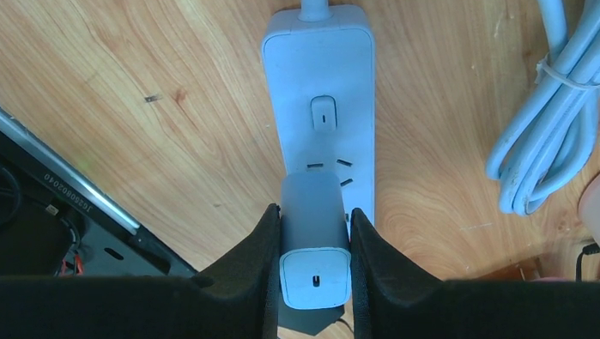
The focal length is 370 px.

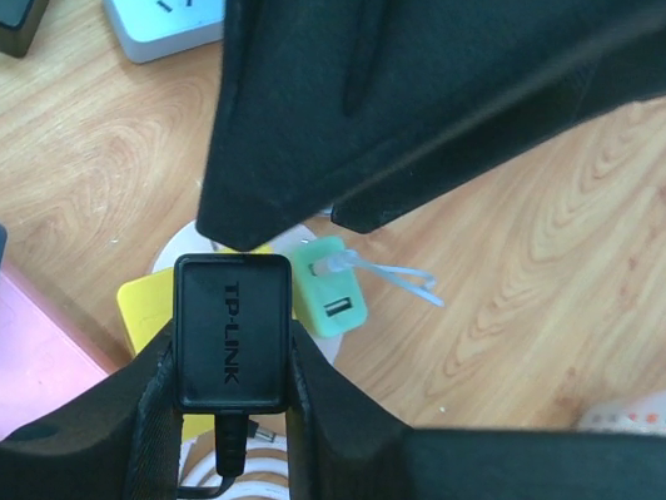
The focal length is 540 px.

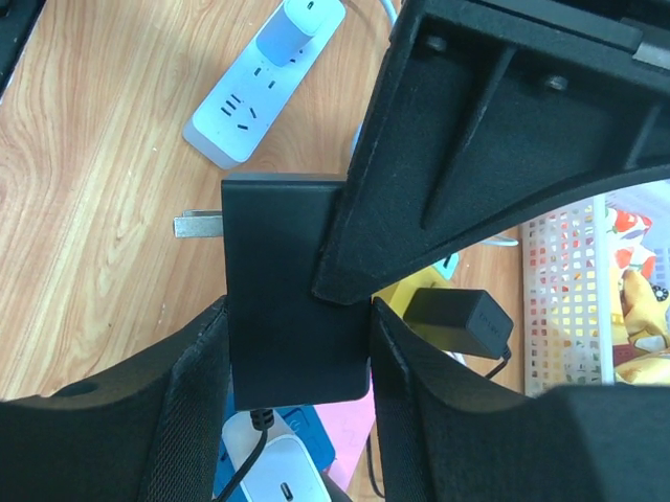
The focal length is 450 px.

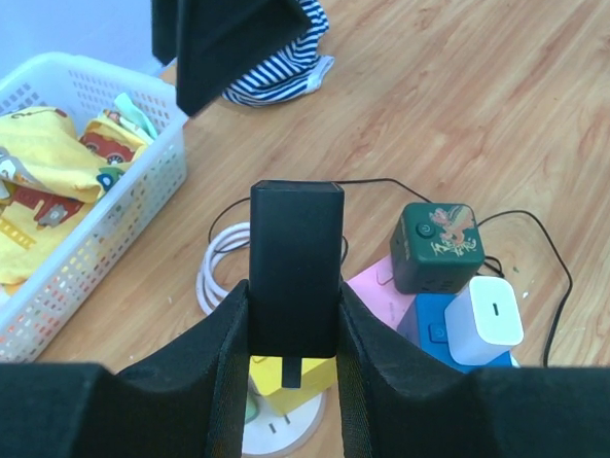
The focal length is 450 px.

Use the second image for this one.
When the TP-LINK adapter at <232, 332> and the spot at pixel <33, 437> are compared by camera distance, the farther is the TP-LINK adapter at <232, 332>.
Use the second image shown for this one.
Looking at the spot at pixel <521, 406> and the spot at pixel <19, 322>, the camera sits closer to the spot at pixel <19, 322>.
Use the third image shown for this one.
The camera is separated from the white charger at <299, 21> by 280 mm.
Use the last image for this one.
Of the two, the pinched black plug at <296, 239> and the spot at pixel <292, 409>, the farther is the spot at pixel <292, 409>.
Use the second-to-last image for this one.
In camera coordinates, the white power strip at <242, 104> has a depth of 297 mm.
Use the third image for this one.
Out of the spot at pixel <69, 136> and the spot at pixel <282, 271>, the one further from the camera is the spot at pixel <69, 136>.
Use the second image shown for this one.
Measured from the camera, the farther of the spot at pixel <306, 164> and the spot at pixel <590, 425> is the spot at pixel <590, 425>.
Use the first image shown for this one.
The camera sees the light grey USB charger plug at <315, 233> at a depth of 134 mm.
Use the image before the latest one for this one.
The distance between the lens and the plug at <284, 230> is 127 mm.
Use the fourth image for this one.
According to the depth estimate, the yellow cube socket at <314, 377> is 314 mm from the camera.
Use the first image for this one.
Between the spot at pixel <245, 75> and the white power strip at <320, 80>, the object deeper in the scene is the spot at pixel <245, 75>.
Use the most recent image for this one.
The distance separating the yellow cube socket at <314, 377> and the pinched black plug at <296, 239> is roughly 218 mm.
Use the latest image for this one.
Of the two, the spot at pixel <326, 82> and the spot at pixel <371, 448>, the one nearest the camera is the spot at pixel <371, 448>.
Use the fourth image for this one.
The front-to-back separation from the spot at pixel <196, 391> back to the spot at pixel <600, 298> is 322 mm.
